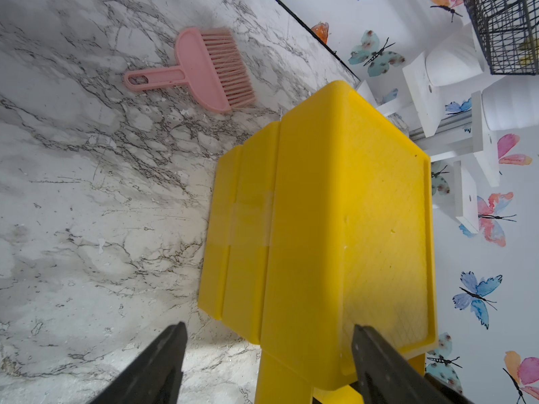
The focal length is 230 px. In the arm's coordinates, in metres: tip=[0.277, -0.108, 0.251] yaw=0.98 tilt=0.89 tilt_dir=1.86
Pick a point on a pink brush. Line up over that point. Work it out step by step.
Pink brush: pixel (212, 70)
Spot straight below the gripper: (149, 279)
Error right in the picture ≈ 0.060 m
Error up in the picture ≈ 0.286 m
Picture right, in the arm's axes = (cos(yaw), sin(yaw)) = (cos(0.98), sin(0.98)) = (0.557, 0.830)
Picture up, in the arm's axes = (-sin(yaw), cos(yaw)) = (-0.830, 0.557)
Move = error right * picture right + error up * picture up = 0.060 * (0.557, 0.830) + 0.286 * (-0.830, 0.557) = (-0.204, 0.209) m
New position = tip + move = (0.277, -0.108) + (-0.204, 0.209) = (0.073, 0.101) m
Distance to move = sqrt((-0.204)^2 + 0.209^2) = 0.292 m
Lined up before moving (within 0.02 m)? 0.292 >= 0.02, so no
